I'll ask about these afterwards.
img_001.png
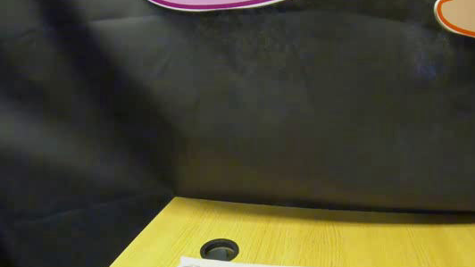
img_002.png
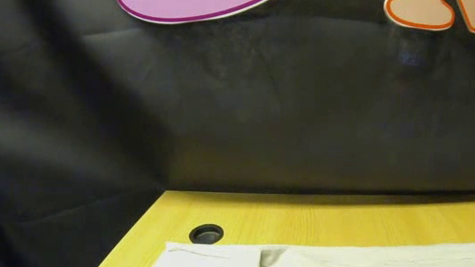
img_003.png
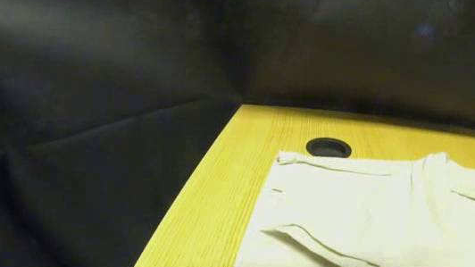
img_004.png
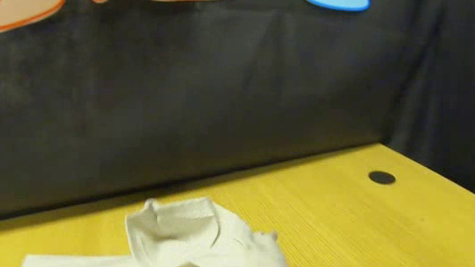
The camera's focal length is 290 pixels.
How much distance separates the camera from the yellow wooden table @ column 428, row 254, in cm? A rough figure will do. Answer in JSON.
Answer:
{"estimate_cm": 26}
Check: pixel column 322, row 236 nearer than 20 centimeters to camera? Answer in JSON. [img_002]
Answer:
{"estimate": false}
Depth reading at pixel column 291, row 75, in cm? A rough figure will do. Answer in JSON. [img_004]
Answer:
{"estimate_cm": 41}
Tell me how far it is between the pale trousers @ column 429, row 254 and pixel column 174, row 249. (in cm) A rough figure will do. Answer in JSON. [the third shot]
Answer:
{"estimate_cm": 20}
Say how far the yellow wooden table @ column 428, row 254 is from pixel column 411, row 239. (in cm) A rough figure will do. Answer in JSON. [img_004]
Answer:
{"estimate_cm": 3}
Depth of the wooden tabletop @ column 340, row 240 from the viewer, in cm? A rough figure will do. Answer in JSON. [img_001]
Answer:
{"estimate_cm": 36}
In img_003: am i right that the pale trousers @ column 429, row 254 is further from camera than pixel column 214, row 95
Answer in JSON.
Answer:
{"estimate": false}
